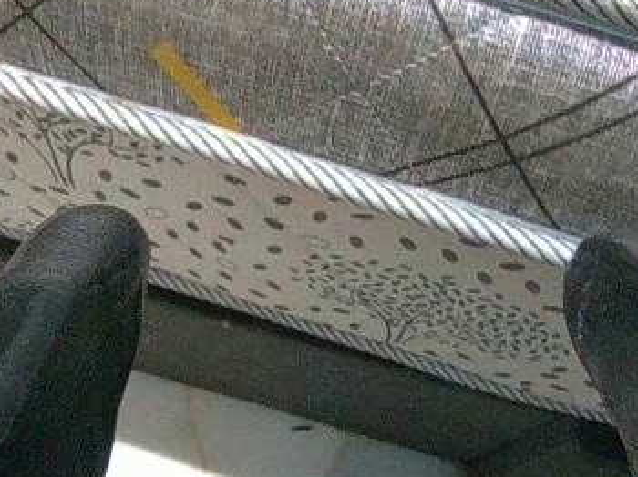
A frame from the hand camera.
What's the depth of the spot at (536, 284) in this frame in millimeters? Digits only.
232
More than 100 mm between the camera and the spot at (210, 210)? Answer yes or no.
Yes.
Looking at this photo, would you say the spot at (155, 443) is nearer to the camera than the spot at (298, 237)? Answer yes or no.
No.
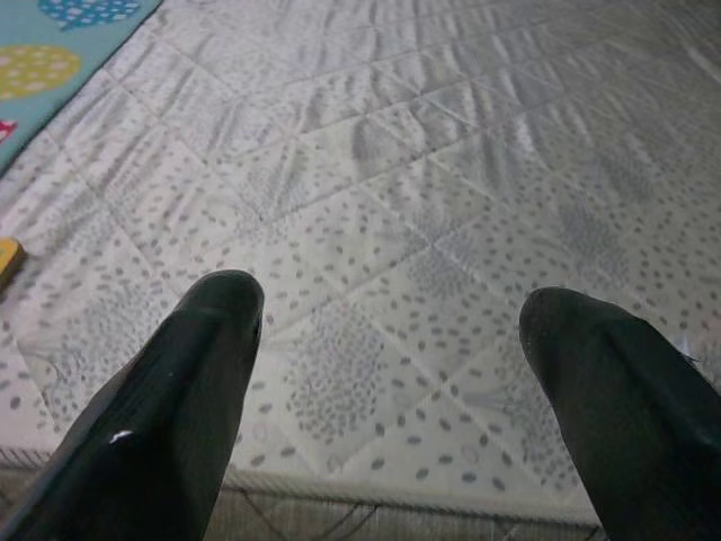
What's the depth of the spot at (140, 355) in this frame in millimeters? Digits only.
69
More than 1000 mm between the camera and the spot at (104, 89)? Answer yes or no.
No.
Looking at this photo, would you say the spot at (109, 392) is nearer to the camera than the spot at (496, 423)? Answer yes or no.
Yes.
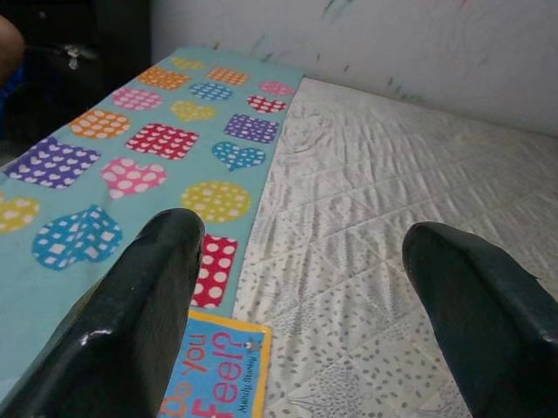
What's the depth of the spot at (536, 198) in this frame in millimeters? Digits only.
955
More than 1000 mm between the camera and the spot at (57, 208)? Answer yes or no.
No.
Looking at this photo, would you say the spot at (105, 279) is nearer to the camera than the spot at (471, 151)? Answer yes or no.
Yes.
